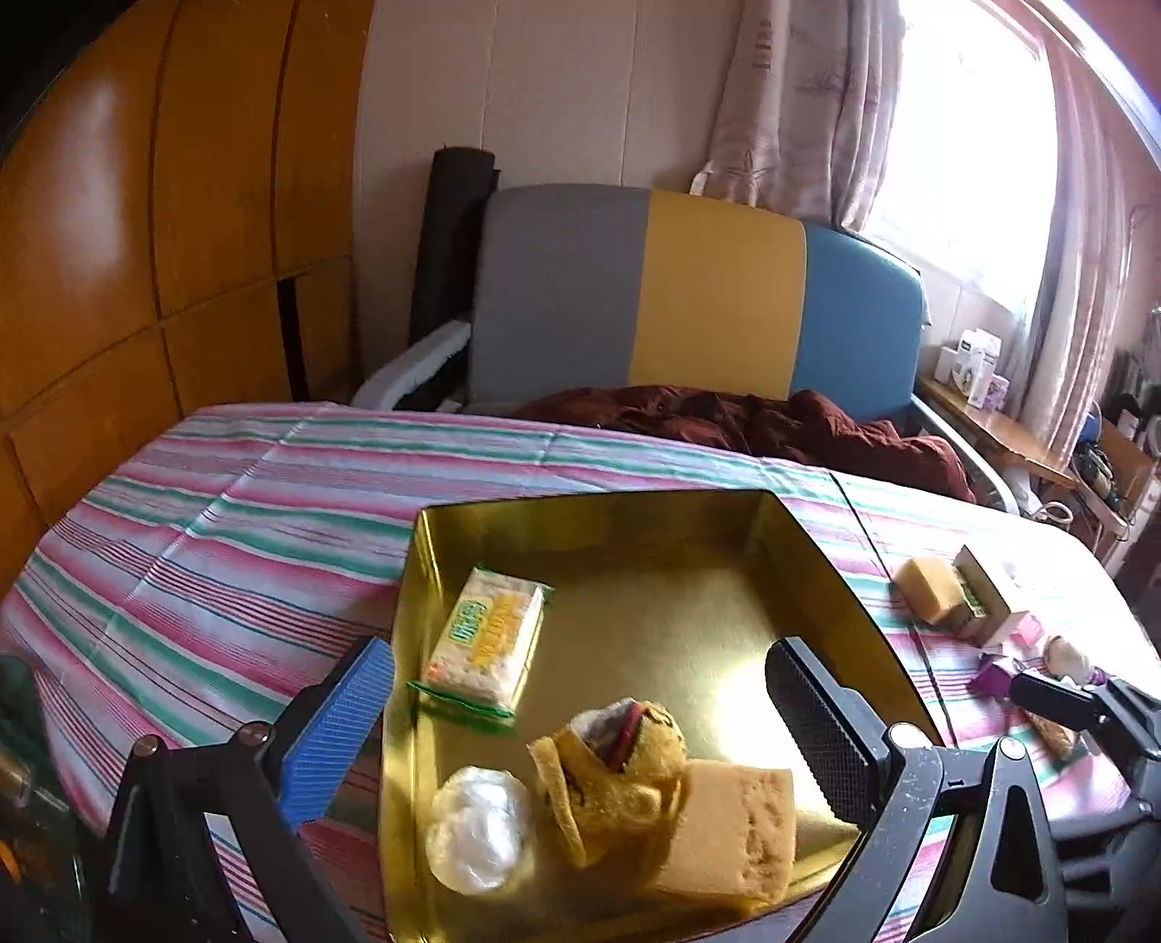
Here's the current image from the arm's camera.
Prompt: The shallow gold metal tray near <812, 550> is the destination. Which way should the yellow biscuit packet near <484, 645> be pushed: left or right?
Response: right

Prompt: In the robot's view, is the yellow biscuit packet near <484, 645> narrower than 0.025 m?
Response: no

